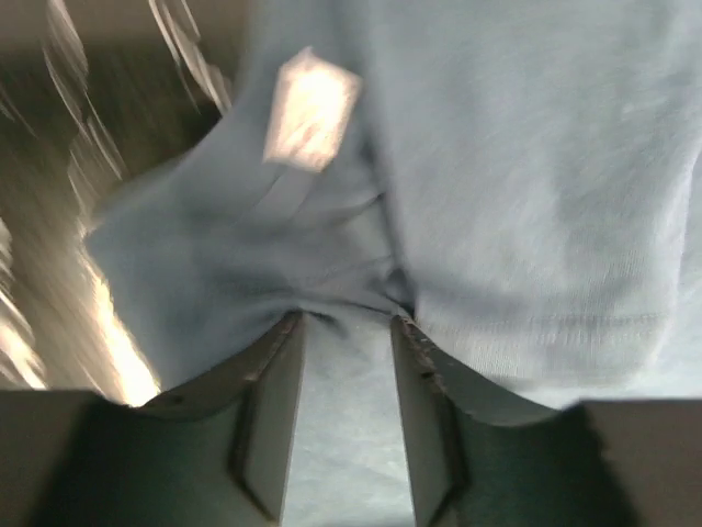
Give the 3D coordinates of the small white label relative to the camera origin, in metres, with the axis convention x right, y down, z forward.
(-0.011, -0.050, 0.123)

